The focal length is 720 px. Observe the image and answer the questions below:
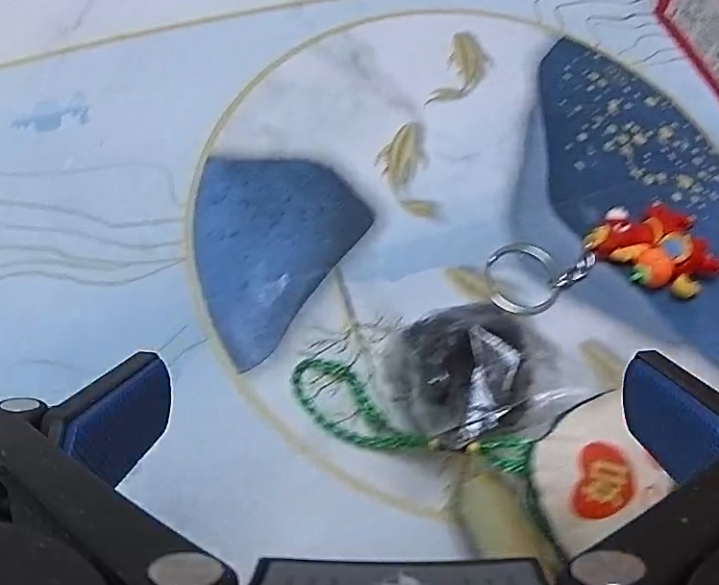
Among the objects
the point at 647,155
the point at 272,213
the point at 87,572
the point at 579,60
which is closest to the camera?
the point at 87,572

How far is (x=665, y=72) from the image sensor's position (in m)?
0.341

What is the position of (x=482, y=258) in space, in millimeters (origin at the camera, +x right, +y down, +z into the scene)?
(48, -13, 277)

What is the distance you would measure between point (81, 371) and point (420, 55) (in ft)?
0.688

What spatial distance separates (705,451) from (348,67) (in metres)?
0.259

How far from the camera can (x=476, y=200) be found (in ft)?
0.953

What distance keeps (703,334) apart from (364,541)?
0.156 m

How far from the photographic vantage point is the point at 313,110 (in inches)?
12.05

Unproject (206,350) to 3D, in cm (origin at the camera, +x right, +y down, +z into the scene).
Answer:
(-5.4, 2.1, 25.0)

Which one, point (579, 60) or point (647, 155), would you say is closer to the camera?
point (647, 155)

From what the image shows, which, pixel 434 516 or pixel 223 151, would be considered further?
pixel 223 151

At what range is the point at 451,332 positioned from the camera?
0.729 ft

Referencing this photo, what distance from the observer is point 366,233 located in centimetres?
27.8

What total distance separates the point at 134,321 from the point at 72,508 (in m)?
0.185

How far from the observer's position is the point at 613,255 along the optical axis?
276 millimetres

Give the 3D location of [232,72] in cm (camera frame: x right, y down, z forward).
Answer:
(-5.9, -9.8, 31.2)

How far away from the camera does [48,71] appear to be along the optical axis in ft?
0.996

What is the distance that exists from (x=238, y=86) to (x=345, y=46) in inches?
2.22

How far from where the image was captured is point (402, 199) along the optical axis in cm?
28.7

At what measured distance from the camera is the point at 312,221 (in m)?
0.279

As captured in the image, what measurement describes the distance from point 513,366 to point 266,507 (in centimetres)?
9.1

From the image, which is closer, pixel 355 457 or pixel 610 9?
pixel 355 457

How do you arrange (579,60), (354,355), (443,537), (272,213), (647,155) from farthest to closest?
(579,60) → (647,155) → (272,213) → (354,355) → (443,537)
